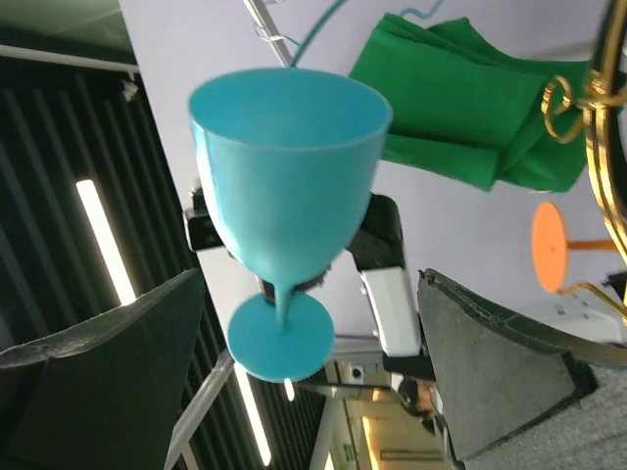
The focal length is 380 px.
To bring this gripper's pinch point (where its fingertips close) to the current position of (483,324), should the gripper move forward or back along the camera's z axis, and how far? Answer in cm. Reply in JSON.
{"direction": "back", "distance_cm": 5.8}

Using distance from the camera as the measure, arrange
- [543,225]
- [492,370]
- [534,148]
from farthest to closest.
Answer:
1. [534,148]
2. [543,225]
3. [492,370]

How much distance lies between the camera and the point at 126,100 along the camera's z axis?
2344 millimetres

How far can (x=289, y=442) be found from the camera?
12.177 ft

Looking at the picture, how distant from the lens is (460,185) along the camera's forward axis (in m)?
0.758

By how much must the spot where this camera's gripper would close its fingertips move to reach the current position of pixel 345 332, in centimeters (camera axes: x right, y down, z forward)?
(8.2, 22.3, 80.3)

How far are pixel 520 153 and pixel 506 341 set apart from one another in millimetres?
376

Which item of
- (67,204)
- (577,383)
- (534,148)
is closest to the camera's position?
(577,383)

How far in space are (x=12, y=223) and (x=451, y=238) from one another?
1.765 meters

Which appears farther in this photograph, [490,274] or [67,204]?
[67,204]

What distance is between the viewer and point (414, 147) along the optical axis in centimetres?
41.9

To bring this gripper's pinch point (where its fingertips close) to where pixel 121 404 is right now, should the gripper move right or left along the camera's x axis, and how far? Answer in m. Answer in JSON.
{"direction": "left", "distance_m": 0.042}

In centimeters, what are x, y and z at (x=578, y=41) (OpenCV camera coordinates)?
(44.6, -32.8, 63.7)

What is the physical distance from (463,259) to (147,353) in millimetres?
798

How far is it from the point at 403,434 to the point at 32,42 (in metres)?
4.654

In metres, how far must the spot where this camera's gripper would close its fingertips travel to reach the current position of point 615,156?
0.178

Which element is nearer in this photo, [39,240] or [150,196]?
[39,240]

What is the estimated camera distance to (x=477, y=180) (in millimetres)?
399

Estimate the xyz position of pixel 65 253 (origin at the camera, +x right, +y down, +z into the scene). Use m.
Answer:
(-1.202, 0.082, 1.836)

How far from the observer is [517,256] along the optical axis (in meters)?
0.780

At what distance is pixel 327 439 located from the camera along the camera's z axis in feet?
13.874

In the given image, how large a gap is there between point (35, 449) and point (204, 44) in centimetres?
84.3

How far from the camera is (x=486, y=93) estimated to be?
40.0 cm

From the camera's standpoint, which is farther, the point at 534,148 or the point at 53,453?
the point at 534,148

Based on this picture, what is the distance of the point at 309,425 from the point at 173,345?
4517 millimetres

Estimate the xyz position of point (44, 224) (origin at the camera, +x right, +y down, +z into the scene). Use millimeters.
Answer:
(-1240, -53, 1748)

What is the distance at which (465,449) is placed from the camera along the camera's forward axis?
0.336ft
